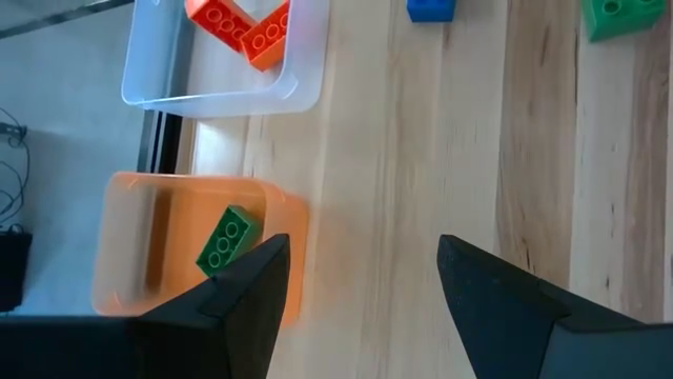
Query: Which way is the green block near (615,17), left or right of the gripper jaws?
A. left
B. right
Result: B
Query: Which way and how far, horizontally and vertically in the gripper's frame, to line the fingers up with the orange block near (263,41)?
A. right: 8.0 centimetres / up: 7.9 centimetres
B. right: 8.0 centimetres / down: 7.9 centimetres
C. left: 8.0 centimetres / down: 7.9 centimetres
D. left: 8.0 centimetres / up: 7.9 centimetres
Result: D
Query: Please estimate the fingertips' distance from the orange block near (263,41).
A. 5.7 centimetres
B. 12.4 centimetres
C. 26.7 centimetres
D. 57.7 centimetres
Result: C
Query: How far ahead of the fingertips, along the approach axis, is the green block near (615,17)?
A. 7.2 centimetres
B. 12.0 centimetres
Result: B
